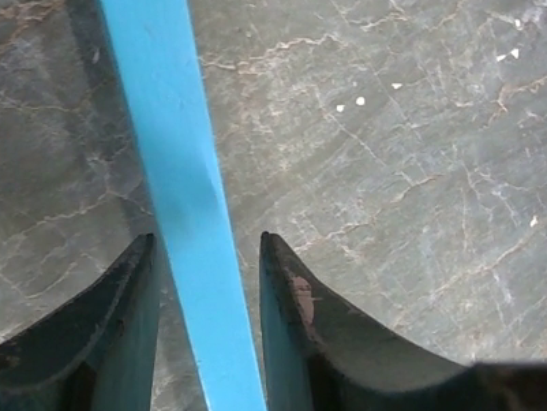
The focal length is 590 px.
Q1. Less than 0.11 meters from the camera: is that where the point at (163,86) is? Yes or no?
A1. no

Q2. Please identify which of the point at (306,97) and the point at (295,333) is nearest the camera. Tell me briefly.
A2. The point at (295,333) is nearer.

Q3. Please compare the point at (210,227) and the point at (409,313) and say which is nearer to the camera. Tell me briefly.
A3. The point at (210,227) sits closer.

Q4. Along the viewing direction, how far away is the point at (471,354), in meters? Tell me briefly.
A4. I'd estimate 0.271 meters.

Q5. Straight-line distance, the point at (295,333) to the point at (471,354), in meters? Tell me briefly.
A5. Estimated: 0.206 meters.

